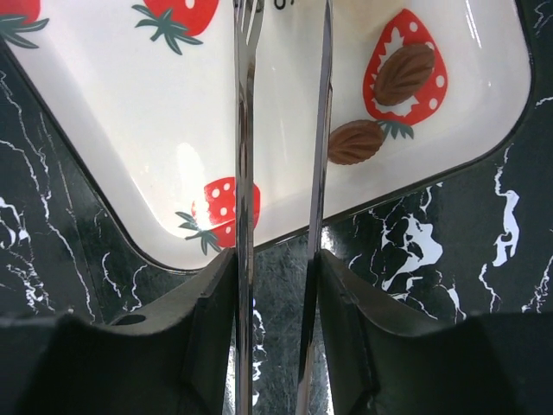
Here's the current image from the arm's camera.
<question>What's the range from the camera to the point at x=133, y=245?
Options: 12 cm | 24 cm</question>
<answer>24 cm</answer>
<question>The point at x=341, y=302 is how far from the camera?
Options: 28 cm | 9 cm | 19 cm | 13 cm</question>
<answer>9 cm</answer>
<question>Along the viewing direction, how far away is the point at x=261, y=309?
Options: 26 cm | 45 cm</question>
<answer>26 cm</answer>
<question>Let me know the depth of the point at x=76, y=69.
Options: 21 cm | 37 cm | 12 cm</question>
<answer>21 cm</answer>
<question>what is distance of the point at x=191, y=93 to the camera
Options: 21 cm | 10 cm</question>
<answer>21 cm</answer>
